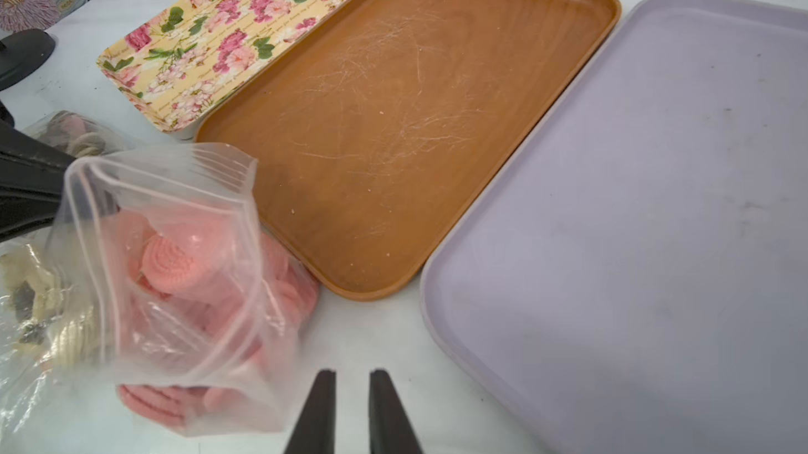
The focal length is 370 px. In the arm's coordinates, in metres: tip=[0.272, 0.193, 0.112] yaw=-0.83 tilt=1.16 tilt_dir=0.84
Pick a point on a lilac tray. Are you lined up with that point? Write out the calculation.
Lilac tray: pixel (695, 211)
Where the gripper would land if lowered vertically: (398, 448)
Gap right in the picture ≈ 0.164 m
Gap up in the picture ≈ 0.094 m
Picture right, in the arm's axes = (cos(yaw), sin(yaw)) = (cos(-0.83), sin(-0.83)) = (0.675, -0.738)
Picture up, in the arm's axes = (-sin(yaw), cos(yaw)) = (0.738, 0.675)
Move = gap right * picture right + gap up * picture up = 0.164 * (0.675, -0.738) + 0.094 * (0.738, 0.675) = (0.180, -0.058) m
New position = tip + move = (0.272, 0.193) + (0.180, -0.058) = (0.452, 0.135) m
Distance to move = sqrt(0.180^2 + (-0.058)^2) = 0.189 m
Lined up (within 0.02 m)? 0.189 >= 0.02, so no
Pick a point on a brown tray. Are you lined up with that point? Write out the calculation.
Brown tray: pixel (407, 114)
Where the gripper would land if lowered vertically: (398, 448)
Gap right in the picture ≈ 0.022 m
Gap up in the picture ≈ 0.198 m
Picture right, in the arm's axes = (cos(yaw), sin(yaw)) = (cos(-0.83), sin(-0.83)) = (0.675, -0.738)
Picture up, in the arm's axes = (-sin(yaw), cos(yaw)) = (0.738, 0.675)
Move = gap right * picture right + gap up * picture up = 0.022 * (0.675, -0.738) + 0.198 * (0.738, 0.675) = (0.161, 0.117) m
New position = tip + move = (0.272, 0.193) + (0.161, 0.117) = (0.433, 0.310) m
Distance to move = sqrt(0.161^2 + 0.117^2) = 0.199 m
Lined up (within 0.02 m)? 0.199 >= 0.02, so no
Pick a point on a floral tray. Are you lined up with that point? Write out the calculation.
Floral tray: pixel (234, 29)
Where the gripper would land if lowered vertically: (398, 448)
Gap right in the picture ≈ -0.155 m
Gap up in the picture ≈ 0.368 m
Picture right, in the arm's axes = (cos(yaw), sin(yaw)) = (cos(-0.83), sin(-0.83)) = (0.675, -0.738)
Picture up, in the arm's axes = (-sin(yaw), cos(yaw)) = (0.738, 0.675)
Move = gap right * picture right + gap up * picture up = -0.155 * (0.675, -0.738) + 0.368 * (0.738, 0.675) = (0.167, 0.363) m
New position = tip + move = (0.272, 0.193) + (0.167, 0.363) = (0.439, 0.556) m
Distance to move = sqrt(0.167^2 + 0.363^2) = 0.400 m
Lined up (within 0.02 m)? 0.400 >= 0.02, so no
